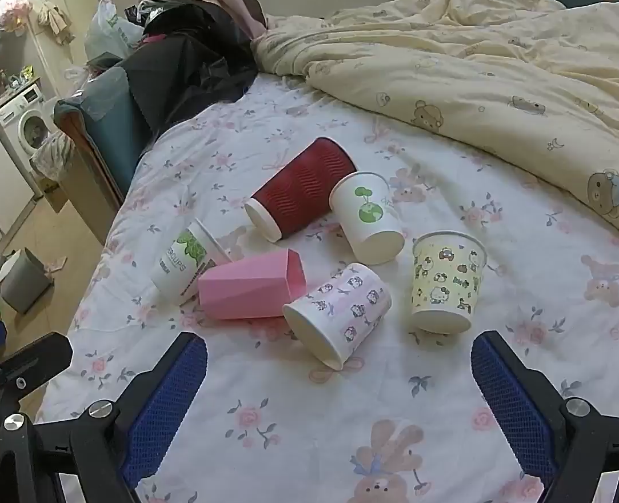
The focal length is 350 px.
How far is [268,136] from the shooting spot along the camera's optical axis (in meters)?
0.606

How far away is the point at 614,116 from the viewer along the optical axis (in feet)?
1.120

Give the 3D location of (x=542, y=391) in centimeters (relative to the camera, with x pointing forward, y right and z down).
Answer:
(7.3, 6.1, 3.8)

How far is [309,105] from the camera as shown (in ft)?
2.231

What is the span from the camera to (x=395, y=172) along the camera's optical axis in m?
0.464

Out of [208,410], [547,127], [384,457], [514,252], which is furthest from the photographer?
[547,127]

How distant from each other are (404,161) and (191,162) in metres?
0.370

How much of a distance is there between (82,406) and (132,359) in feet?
0.270

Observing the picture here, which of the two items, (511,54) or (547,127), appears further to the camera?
(511,54)

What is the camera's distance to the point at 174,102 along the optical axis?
0.796m

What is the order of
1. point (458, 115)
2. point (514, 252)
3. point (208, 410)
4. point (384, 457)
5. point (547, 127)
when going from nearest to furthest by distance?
point (384, 457)
point (208, 410)
point (514, 252)
point (547, 127)
point (458, 115)

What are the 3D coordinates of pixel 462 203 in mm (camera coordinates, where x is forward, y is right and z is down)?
(375, 176, -55)

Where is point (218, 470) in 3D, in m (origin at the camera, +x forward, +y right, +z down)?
(0.241, -0.078, 0.179)

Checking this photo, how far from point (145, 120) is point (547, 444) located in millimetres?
805

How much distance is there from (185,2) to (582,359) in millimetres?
1390

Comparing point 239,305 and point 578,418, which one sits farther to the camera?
point 239,305

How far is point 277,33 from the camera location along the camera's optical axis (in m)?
0.874

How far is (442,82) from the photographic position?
0.469 meters

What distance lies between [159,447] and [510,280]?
1.040 feet

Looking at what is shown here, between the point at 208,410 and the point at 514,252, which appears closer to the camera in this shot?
the point at 208,410

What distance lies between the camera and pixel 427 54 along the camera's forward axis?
0.525 meters

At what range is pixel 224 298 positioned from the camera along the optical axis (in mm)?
328

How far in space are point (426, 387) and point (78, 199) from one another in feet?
3.417
